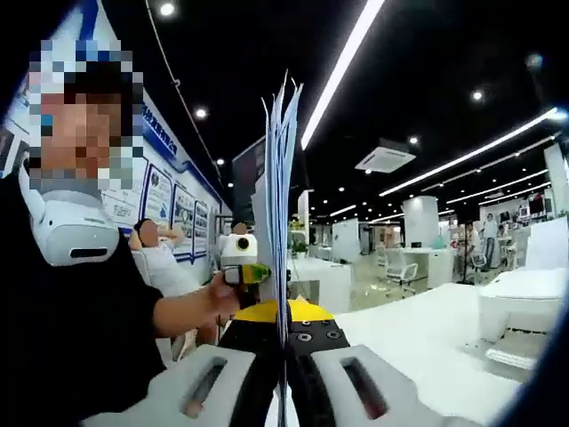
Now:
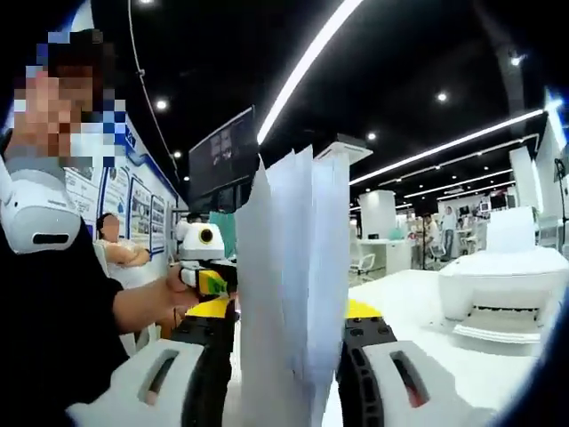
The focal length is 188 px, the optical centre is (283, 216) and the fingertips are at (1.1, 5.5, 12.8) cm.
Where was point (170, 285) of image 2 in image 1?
[213, 291]
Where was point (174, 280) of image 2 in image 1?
[217, 287]
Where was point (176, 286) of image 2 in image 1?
[219, 293]
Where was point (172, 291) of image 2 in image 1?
[214, 297]
